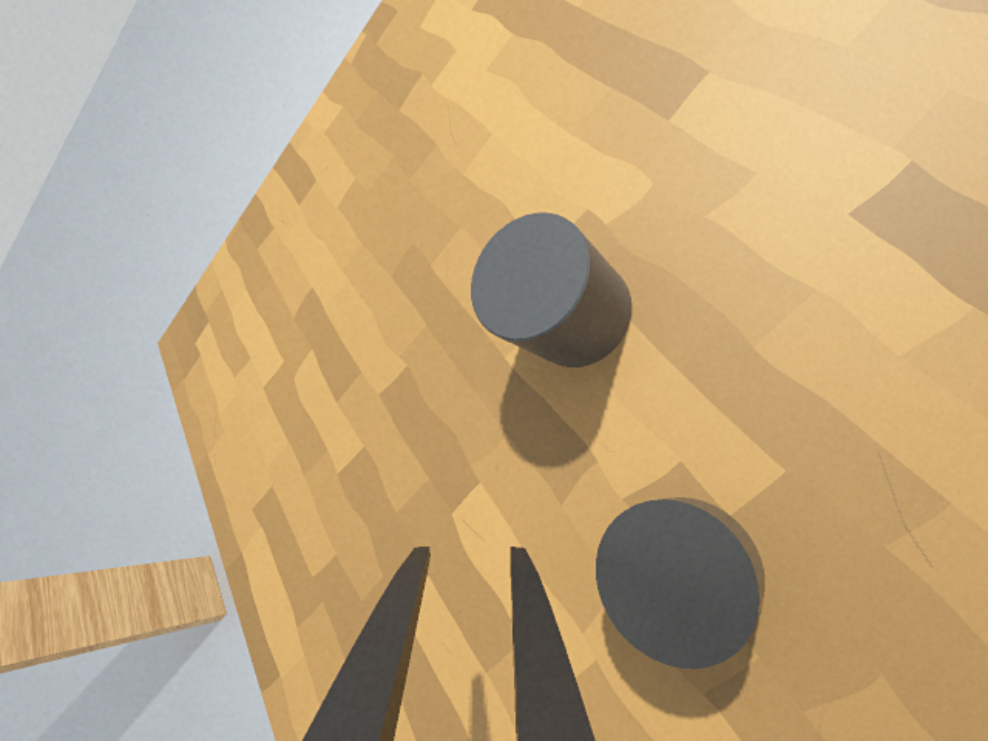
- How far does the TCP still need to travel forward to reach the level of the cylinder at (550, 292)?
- ~2.9 centimetres
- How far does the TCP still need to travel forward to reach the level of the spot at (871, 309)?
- ~2.1 centimetres
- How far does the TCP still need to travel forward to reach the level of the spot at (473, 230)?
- ~12.4 centimetres
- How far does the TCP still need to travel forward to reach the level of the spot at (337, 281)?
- ~16.9 centimetres
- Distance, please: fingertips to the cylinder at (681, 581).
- ~6.3 centimetres
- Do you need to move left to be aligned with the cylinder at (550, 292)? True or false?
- False
